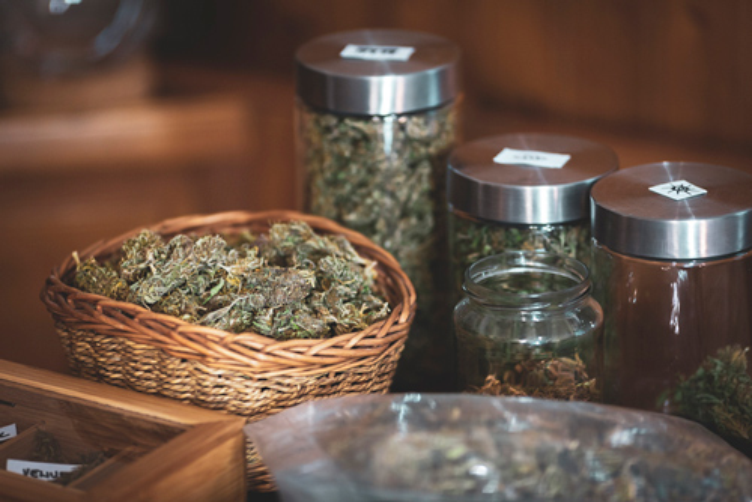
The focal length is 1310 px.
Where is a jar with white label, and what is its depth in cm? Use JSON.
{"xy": [384, 163], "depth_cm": 88.6}
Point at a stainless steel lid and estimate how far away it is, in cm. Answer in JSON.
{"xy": [527, 179], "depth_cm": 81.6}
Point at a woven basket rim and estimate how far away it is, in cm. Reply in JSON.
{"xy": [224, 340], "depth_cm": 71.8}
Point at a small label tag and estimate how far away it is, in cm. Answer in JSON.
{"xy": [378, 53], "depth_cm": 92.0}
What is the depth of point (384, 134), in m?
0.88
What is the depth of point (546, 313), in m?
0.76
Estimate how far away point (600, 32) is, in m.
1.05
